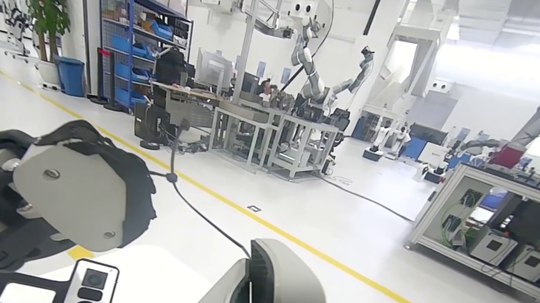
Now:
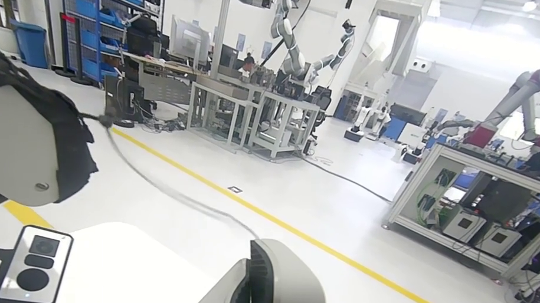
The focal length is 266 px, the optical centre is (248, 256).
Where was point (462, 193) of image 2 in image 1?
[489, 213]
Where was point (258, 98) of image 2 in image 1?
[277, 121]
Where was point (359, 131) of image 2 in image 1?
[378, 151]
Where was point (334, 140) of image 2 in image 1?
[352, 160]
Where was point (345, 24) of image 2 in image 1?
[364, 50]
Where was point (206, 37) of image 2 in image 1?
[229, 66]
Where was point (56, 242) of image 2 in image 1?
[104, 275]
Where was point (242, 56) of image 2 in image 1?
[262, 81]
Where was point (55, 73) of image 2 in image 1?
[90, 101]
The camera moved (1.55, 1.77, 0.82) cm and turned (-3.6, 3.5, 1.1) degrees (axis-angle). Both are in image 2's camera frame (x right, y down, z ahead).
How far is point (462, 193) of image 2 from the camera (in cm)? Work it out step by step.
Same point in image 1: (489, 213)
Lens distortion: small
Corrected for the turn = (489, 213) rotated by (3.6, -3.5, -1.1) degrees = (463, 194)
Disparity in x = 463 − 462 = 1 px, too small to triangulate
Estimated depth ≈ 288.0 cm
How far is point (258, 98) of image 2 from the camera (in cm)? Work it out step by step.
Same point in image 1: (277, 121)
Lens distortion: small
Corrected for the turn = (277, 121) rotated by (3.6, -3.5, -1.1) degrees = (259, 100)
Disparity in y = 100 − 98 = 2 px, too small to triangulate
Estimated depth ≈ 371.1 cm
